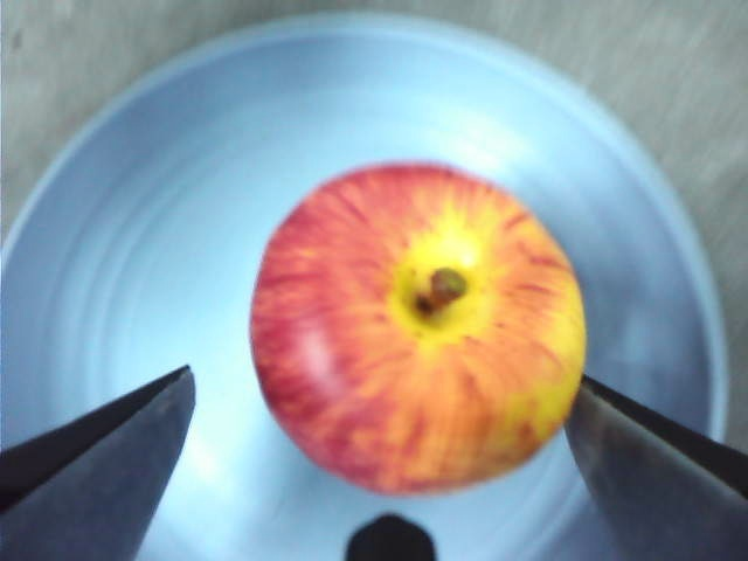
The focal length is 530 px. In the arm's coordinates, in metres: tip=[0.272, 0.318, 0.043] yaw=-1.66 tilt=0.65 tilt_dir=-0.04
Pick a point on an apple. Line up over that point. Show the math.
Apple: at (409, 329)
Where the gripper would land: (382, 380)
Offset right in the image ≈ 0.007 m
Offset up in the image ≈ 0.006 m
Image right, in the arm's axes = (cos(yaw), sin(yaw)) = (cos(-1.66), sin(-1.66)) = (-0.089, -0.996)
Image up, in the arm's axes = (-sin(yaw), cos(yaw)) = (0.996, -0.089)
Move = offset right × image right + offset up × image up = 0.007 × (-0.089, -0.996) + 0.006 × (0.996, -0.089) = (0.005, -0.008) m
New position = tip + move = (0.272, 0.318) + (0.005, -0.008) = (0.277, 0.310) m
Length of the move = √(0.005² + (-0.008)²) = 0.009 m
Lined up before moving (within 0.02 m)? 0.009 < 0.02, so yes
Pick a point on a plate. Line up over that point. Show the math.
Plate: at (175, 175)
Where the gripper would land: (382, 380)
Offset right in the image ≈ -0.072 m
Offset up in the image ≈ 0.071 m
Image right, in the arm's axes = (cos(yaw), sin(yaw)) = (cos(-1.66), sin(-1.66)) = (-0.089, -0.996)
Image up, in the arm's axes = (-sin(yaw), cos(yaw)) = (0.996, -0.089)
Move = offset right × image right + offset up × image up = -0.072 × (-0.089, -0.996) + 0.071 × (0.996, -0.089) = (0.077, 0.065) m
New position = tip + move = (0.272, 0.318) + (0.077, 0.065) = (0.349, 0.383) m
Length of the move = √(0.077² + 0.065²) = 0.101 m
Lined up before moving (within 0.02 m)? 0.101 ≥ 0.02, so no
